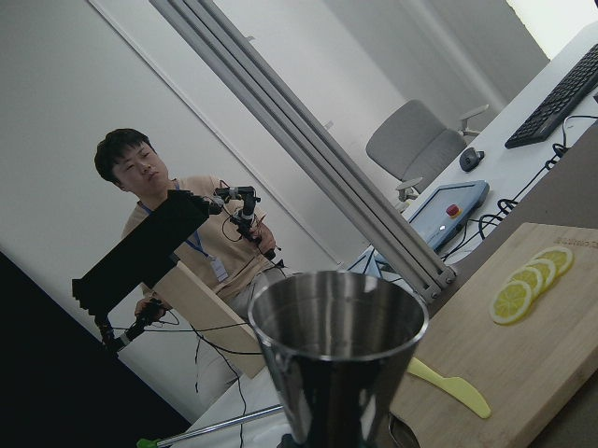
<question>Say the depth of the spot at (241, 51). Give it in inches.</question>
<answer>23.8 in</answer>
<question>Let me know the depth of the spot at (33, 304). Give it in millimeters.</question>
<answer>2241 mm</answer>
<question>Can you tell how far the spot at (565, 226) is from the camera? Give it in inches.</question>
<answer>23.4 in</answer>
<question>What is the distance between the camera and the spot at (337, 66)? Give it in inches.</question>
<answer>106.4 in</answer>
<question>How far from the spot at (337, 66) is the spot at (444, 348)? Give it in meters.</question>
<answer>2.438 m</answer>
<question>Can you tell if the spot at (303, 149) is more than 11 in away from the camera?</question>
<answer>Yes</answer>
